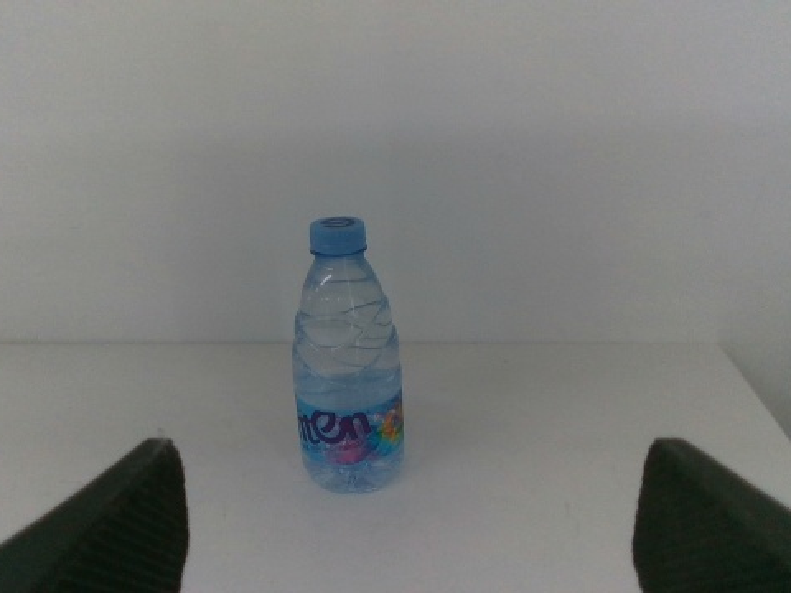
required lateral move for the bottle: left
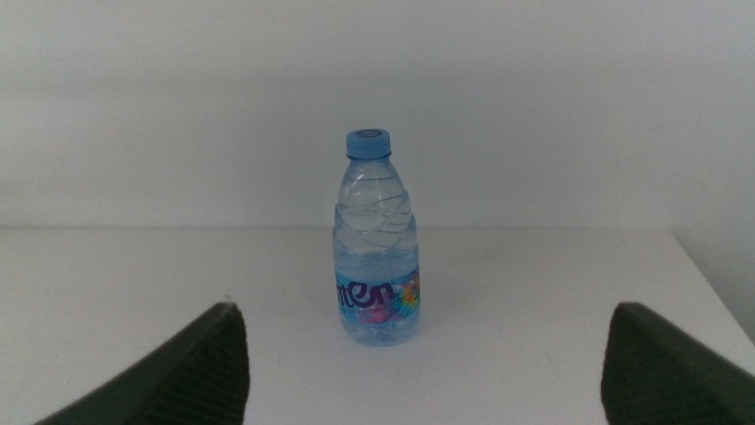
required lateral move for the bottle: left
